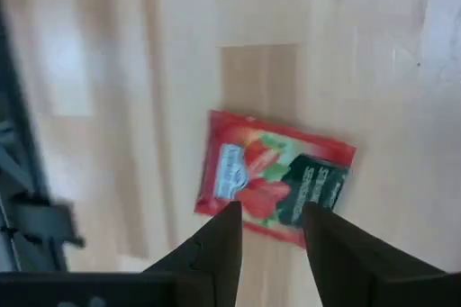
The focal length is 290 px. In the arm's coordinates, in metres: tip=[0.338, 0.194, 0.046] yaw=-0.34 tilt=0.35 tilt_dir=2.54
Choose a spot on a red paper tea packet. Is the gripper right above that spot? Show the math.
Red paper tea packet: pixel (276, 167)
Where the gripper would land: (290, 180)
Offset right in the picture ≈ -0.007 m
Offset up in the picture ≈ 0.006 m
Picture right, in the arm's axes = (cos(yaw), sin(yaw)) = (cos(-0.34), sin(-0.34)) = (0.943, -0.333)
Picture up, in the arm's axes = (-sin(yaw), cos(yaw)) = (0.333, 0.943)
Move = offset right × picture right + offset up × picture up = -0.007 × (0.943, -0.333) + 0.006 × (0.333, 0.943) = (-0.005, 0.008) m
Target = tip + move = (0.338, 0.194) + (-0.005, 0.008) = (0.333, 0.202) m
Length of the move = √((-0.005)² + 0.008²) = 0.009 m
Lined up (within 0.02 m)? 0.009 < 0.02, so yes
